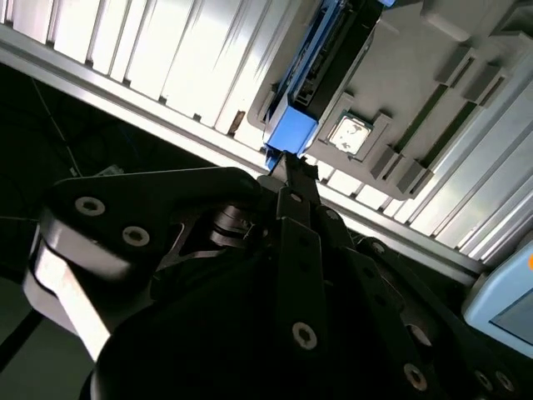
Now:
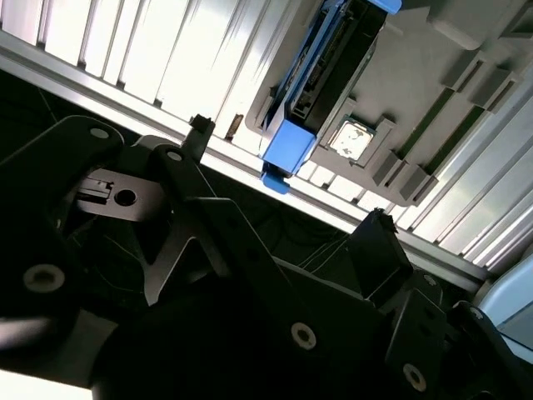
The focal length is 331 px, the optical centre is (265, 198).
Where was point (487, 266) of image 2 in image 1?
[482, 259]
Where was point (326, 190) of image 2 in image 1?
[326, 185]
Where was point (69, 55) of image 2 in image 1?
[77, 53]
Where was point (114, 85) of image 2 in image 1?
[120, 82]
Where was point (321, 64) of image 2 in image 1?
[323, 54]
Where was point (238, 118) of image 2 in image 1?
[240, 115]
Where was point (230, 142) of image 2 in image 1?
[232, 137]
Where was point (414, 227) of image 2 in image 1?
[411, 221]
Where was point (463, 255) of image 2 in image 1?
[459, 248]
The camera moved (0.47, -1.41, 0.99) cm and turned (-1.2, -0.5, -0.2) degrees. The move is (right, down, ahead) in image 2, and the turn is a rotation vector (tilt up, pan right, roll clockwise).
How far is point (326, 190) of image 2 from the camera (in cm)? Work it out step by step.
Same point in image 1: (326, 185)
Lens distortion: small
Corrected for the turn = (326, 185) rotated by (1.2, 0.5, 0.2) degrees = (329, 178)
Disparity in y = 178 − 190 = -12 px
Pixels from centre = 178 − 198 = -20 px
Depth = (focal length × move down − pixels from centre × move ahead) ÷ disparity = (331 × (-1.41) − (-20) × 0.99) ÷ (-12) = (-466.71 − (-19.8)) ÷ (-12) = -446.91 ÷ (-12) = 37.2 cm
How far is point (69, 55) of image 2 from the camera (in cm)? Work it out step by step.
Same point in image 1: (77, 53)
Lens distortion: small
Corrected for the turn = (77, 53) rotated by (1.2, 0.5, 0.2) degrees = (80, 45)
Disparity in x = 80 − 69 = 11 px
Pixels from centre = 80 − 265 = -185 px
Depth = (focal length × move right − pixels from centre × move ahead) ÷ disparity = (331 × 0.47 − (-185) × 0.99) ÷ 11 = (155.57 − (-183.15)) ÷ 11 = 338.72 ÷ 11 = 30.8 cm
